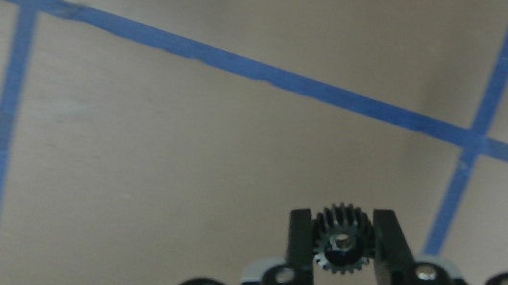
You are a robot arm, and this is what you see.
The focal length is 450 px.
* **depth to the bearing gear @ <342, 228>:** 14 cm.
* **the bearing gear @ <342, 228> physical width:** 2 cm.
